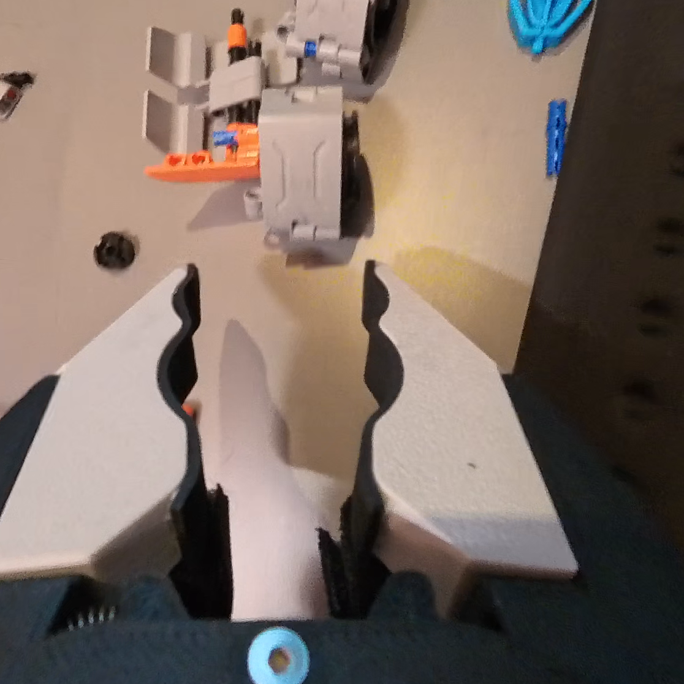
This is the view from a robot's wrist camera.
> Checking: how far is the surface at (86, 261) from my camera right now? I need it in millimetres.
190 mm
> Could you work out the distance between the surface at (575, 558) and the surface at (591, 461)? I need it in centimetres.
1.8 cm
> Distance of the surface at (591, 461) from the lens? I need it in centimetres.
8.2 cm
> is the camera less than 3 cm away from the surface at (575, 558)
No
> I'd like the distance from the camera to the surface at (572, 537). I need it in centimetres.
7.0 cm
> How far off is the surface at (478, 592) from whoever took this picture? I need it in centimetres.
6.6 cm
